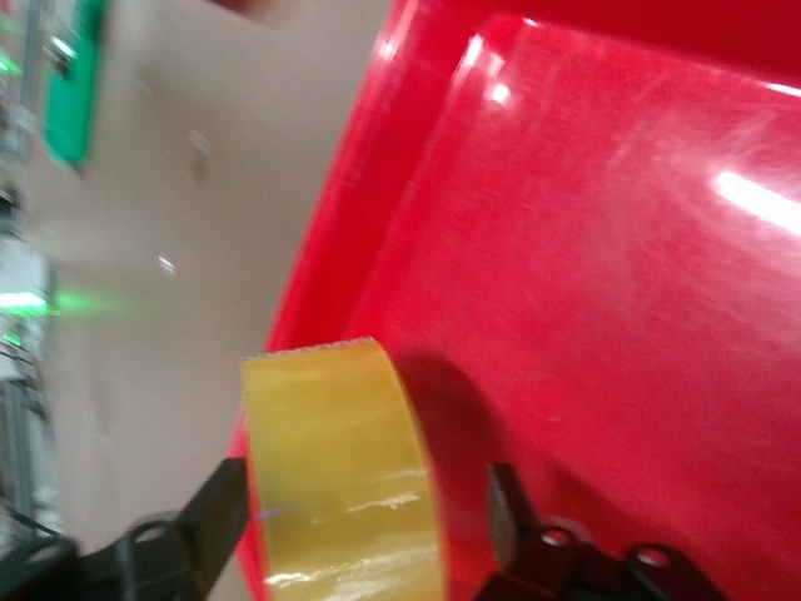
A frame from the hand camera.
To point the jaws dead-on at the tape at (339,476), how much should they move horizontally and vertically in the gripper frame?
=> 0.6 cm to the left, 1.8 cm up.
